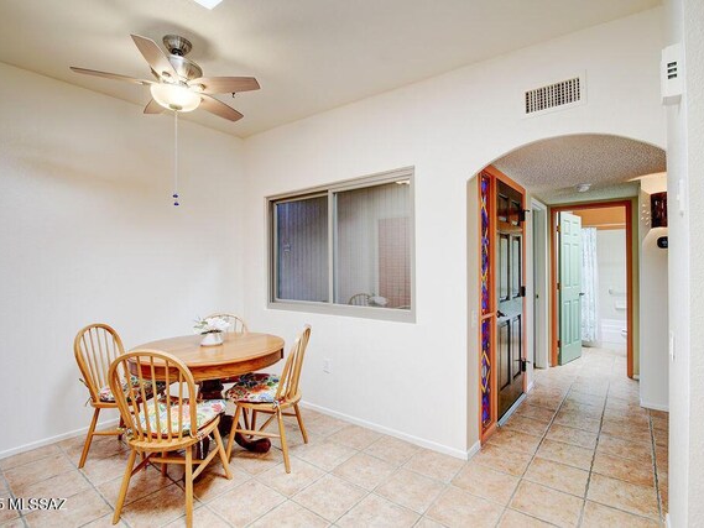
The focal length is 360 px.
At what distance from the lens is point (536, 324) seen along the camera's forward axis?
467 cm

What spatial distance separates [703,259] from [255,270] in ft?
11.6

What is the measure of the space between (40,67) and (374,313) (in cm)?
304

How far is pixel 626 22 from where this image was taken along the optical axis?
1.94 m

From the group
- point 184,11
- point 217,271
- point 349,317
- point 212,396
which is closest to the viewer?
point 184,11

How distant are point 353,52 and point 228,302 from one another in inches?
106

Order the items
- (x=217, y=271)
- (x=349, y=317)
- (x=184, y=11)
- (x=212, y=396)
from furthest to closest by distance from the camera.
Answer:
(x=217, y=271)
(x=349, y=317)
(x=212, y=396)
(x=184, y=11)

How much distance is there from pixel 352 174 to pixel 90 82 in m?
2.12

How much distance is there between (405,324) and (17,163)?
9.95 feet

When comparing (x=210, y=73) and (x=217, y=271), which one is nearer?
(x=210, y=73)

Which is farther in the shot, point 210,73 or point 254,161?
point 254,161

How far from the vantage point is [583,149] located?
2.73 m

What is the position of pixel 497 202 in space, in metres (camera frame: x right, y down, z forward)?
(1.25, -0.53, 3.10)

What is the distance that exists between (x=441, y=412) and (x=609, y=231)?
599 cm

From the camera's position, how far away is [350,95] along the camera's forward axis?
2.98 m

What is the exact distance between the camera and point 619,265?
6.59 meters

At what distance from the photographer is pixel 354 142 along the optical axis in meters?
3.09

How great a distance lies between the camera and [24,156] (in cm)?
261

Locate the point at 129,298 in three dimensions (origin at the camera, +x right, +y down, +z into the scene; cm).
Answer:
(-193, 30, 315)

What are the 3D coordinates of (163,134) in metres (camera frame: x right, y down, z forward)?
(-1.74, -1.20, 3.36)

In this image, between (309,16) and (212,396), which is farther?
(212,396)

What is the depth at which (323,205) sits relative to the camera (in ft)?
11.4

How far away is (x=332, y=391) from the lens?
10.7ft
